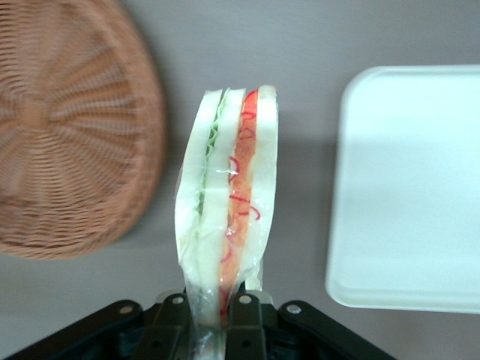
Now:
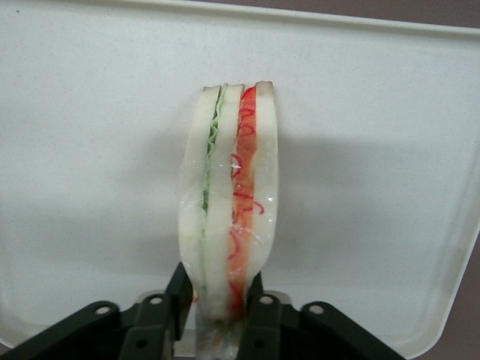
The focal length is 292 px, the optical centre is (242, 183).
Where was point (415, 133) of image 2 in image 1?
out of view
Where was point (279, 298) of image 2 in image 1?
on the gripper
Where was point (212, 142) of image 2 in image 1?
moved
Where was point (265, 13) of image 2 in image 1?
out of view
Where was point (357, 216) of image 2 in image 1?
out of view
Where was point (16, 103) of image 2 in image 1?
[387, 137]
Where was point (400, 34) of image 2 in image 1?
out of view
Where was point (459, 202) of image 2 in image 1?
out of view
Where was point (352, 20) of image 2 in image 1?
out of view
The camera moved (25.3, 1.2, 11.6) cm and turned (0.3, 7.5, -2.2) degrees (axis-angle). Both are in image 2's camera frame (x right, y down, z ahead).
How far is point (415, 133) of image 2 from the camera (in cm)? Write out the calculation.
Same point in image 1: out of view, so can't triangulate
Estimated depth ≈ 20.2 cm
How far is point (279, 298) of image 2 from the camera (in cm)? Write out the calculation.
Same point in image 1: it moves with the camera, so can't triangulate
Estimated depth ≈ 12.1 cm
